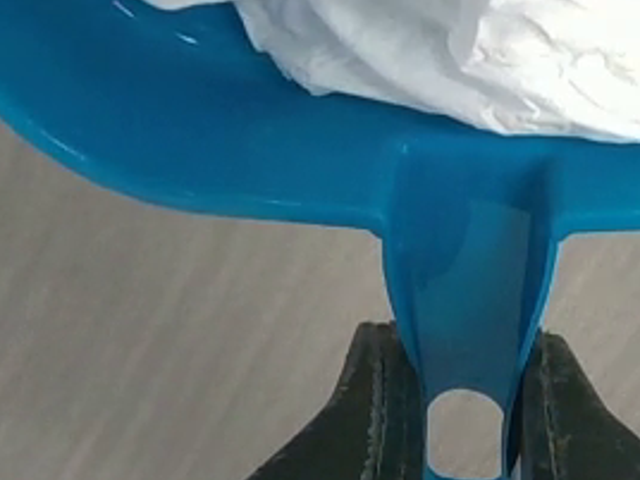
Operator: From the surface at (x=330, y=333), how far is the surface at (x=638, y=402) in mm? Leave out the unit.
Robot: 102
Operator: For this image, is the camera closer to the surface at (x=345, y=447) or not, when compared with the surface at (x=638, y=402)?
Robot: yes
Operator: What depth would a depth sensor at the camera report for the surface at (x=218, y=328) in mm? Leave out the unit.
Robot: 302
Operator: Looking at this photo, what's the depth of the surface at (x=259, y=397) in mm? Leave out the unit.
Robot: 310
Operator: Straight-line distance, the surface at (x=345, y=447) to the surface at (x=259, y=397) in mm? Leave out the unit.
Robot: 219
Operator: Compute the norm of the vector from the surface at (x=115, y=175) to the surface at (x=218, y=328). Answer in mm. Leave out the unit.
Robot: 192
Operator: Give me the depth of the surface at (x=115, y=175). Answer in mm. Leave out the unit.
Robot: 113
